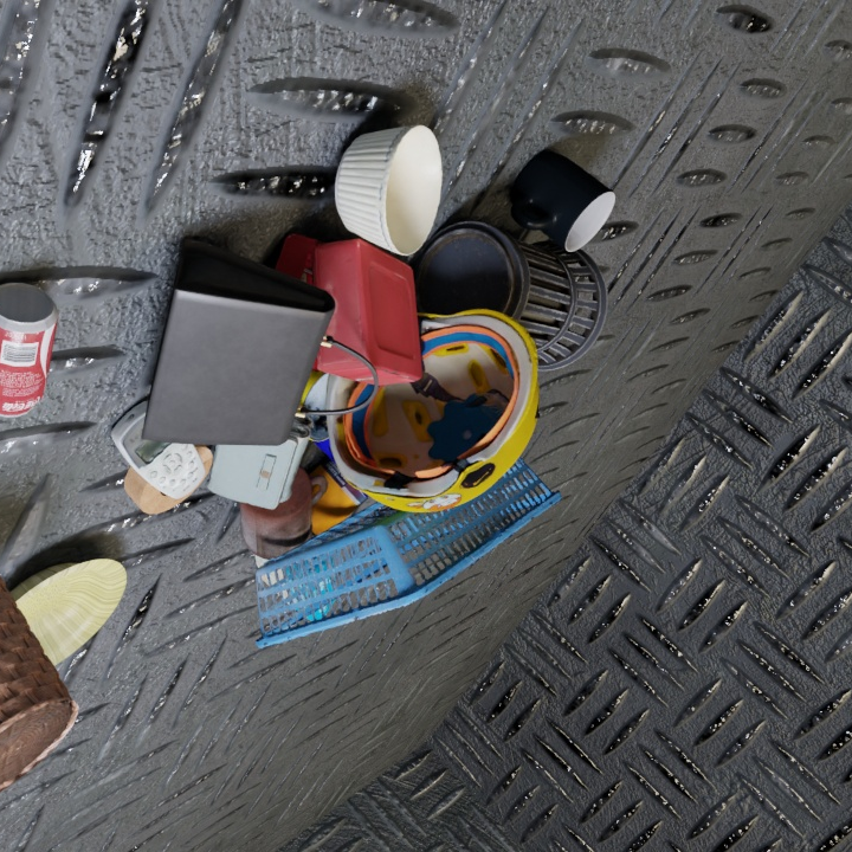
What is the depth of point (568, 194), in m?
1.23
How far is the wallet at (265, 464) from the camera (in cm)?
117.0
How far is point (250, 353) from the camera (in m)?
0.92
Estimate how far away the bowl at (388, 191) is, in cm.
98.7
